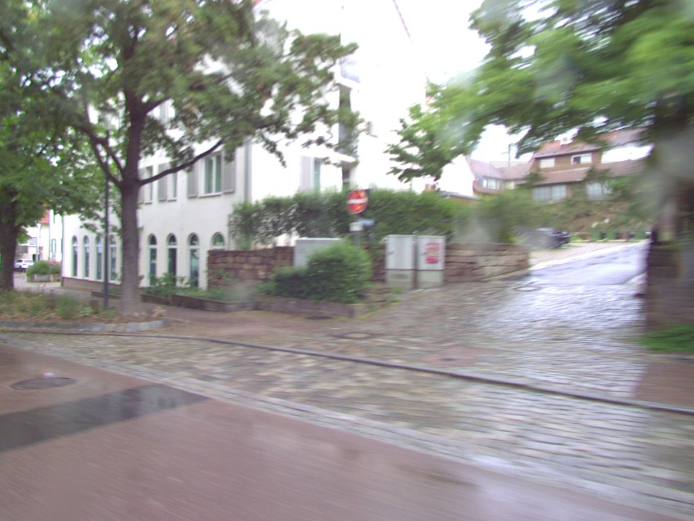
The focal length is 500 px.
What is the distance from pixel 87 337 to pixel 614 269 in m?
15.1

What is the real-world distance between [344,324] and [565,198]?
42779 mm

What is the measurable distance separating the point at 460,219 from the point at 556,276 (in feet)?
10.6

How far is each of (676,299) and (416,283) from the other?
7315 mm

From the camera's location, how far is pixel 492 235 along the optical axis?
17.8 m

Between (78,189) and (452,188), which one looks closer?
(78,189)

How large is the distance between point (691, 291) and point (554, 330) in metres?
2.15

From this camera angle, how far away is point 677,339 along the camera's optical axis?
8.25 meters

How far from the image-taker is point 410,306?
12862mm

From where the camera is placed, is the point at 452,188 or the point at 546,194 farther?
the point at 546,194

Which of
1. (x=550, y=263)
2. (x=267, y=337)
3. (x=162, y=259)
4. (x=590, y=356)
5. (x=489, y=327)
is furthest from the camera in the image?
(x=162, y=259)

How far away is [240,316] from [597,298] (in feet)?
27.1

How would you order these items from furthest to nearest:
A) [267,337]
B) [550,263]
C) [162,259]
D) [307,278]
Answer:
[162,259]
[550,263]
[307,278]
[267,337]

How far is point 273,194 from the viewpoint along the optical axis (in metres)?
16.6

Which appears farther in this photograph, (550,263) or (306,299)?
(550,263)

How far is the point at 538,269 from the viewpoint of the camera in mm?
18220

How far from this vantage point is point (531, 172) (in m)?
51.4

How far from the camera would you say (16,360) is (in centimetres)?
1264

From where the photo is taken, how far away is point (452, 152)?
643 inches

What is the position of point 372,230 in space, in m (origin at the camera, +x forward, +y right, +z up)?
(15.53, 0.74, 0.89)

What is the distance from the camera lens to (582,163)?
48.4m

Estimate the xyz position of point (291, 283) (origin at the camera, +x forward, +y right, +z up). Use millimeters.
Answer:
(13788, -1549, -613)

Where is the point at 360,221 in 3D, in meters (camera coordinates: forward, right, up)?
(15.48, 0.37, 1.16)
